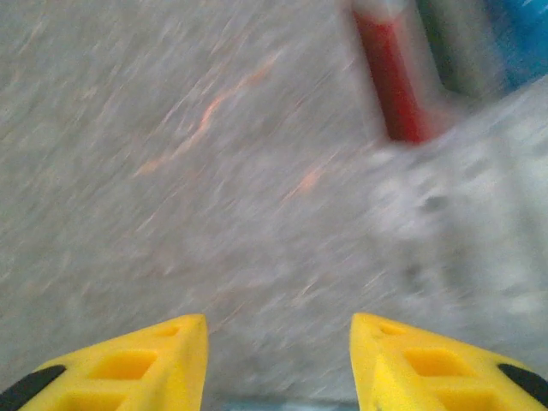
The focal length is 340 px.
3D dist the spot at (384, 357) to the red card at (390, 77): 7.9 inches
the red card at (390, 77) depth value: 8.8 inches
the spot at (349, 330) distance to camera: 9.3 inches
